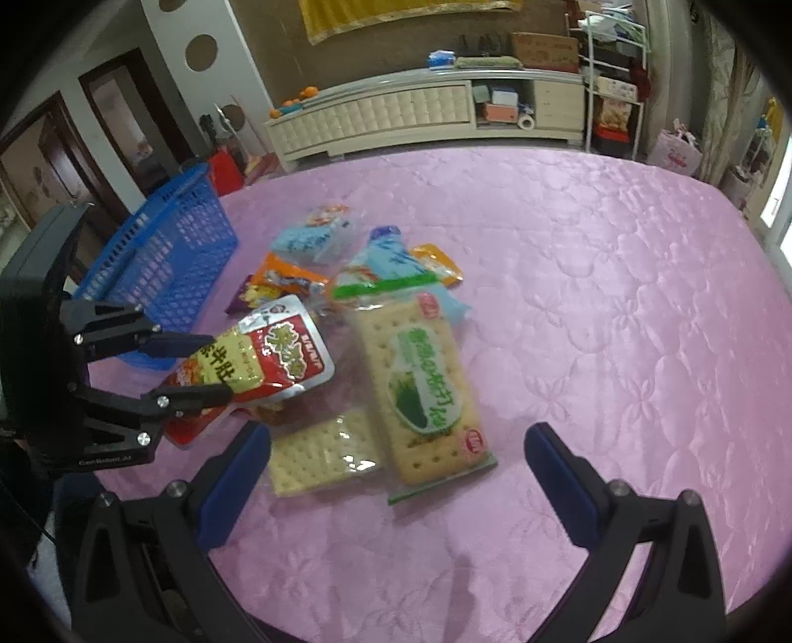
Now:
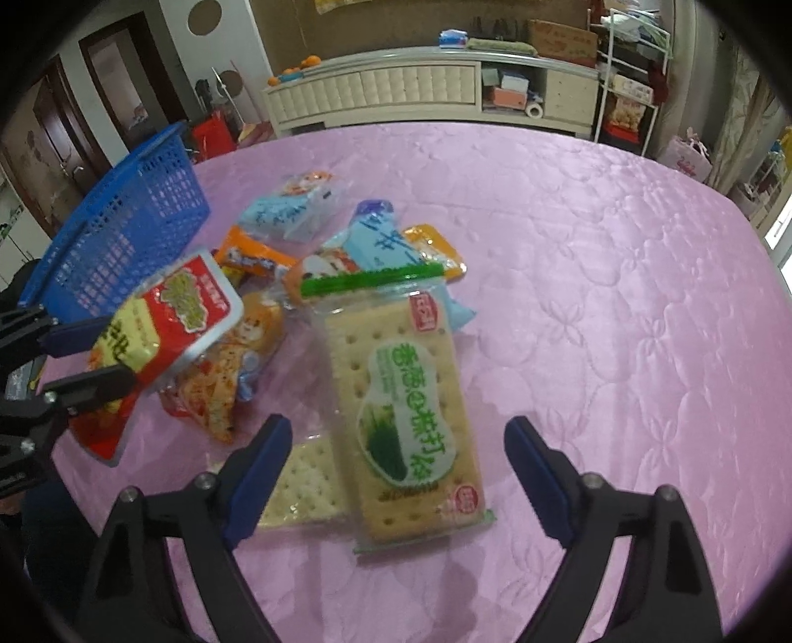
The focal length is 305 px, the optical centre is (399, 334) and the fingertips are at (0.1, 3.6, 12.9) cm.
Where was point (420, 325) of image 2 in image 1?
[426, 314]
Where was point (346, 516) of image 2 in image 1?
[380, 468]
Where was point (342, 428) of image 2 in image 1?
[375, 392]
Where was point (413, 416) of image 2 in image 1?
[428, 378]
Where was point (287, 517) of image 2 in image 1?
[332, 476]
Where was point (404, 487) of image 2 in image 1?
[427, 434]
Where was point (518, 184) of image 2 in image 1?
[504, 201]
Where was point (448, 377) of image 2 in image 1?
[450, 350]
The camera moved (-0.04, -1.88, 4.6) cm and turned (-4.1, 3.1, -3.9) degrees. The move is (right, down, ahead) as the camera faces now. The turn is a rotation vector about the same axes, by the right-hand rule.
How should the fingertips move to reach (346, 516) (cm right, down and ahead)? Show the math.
Match in image 1: (380, 468)
Lens distortion: too large to triangulate
Estimated depth ≈ 12.1 cm
Right of the camera ≈ -2.4 cm
Down from the camera ≈ 8.4 cm
Offset = (right, down, depth) - fingertips = (-2.4, 8.4, 12.1) - (0.1, 3.6, 12.9) = (-2.5, 4.8, -0.8) cm
Would closing now pinch that exact spot? no
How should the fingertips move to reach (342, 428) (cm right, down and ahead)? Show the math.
Match in image 1: (375, 392)
Lens distortion: small
Corrected for the turn = (375, 392) rotated by (4.1, -3.1, 3.9) degrees = (356, 368)
Parallax in y = 368 - 428 = -60 px
Pixels from centre = 368 - 334 = 34 px
Depth = (focal length × move down - pixels from centre × move ahead) / parallax = (305 × (-1.88) - 34 × 4.6) / (-60) = (-573.4 - 156.4) / (-60) = -729.8 / (-60) = 12.2 cm
Right of the camera ≈ -2.4 cm
Down from the camera ≈ 3.9 cm
Offset = (right, down, depth) - fingertips = (-2.4, 3.9, 12.2) - (0.1, 3.6, 12.9) = (-2.5, 0.3, -0.7) cm
Would closing now pinch that exact spot? maybe
